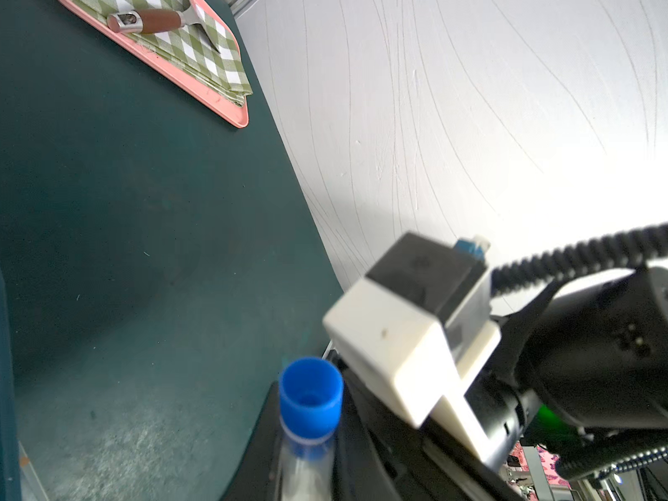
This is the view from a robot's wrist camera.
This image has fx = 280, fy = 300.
What's the depth of the point at [28, 102] in this frame? Report lengths in inches. Return JSON.
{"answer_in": 8.3}
How far does the point at [428, 24] sit from the point at [375, 470]? Report lengths in inches. Return JSON.
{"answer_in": 26.3}
Find the distance between the point at [387, 449] and the camera. Report lengths in inches. Return JSON.
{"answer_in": 5.1}
Verify: the point at [375, 470] has smaller depth from the camera than the point at [167, 220]. Return JSON.
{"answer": true}
